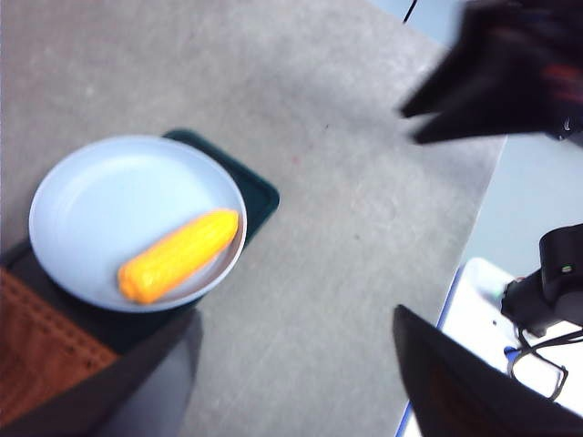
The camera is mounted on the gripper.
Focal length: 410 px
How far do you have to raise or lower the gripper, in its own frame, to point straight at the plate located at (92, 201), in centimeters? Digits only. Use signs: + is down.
6.5

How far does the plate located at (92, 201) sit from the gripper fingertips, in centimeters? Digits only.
38.4

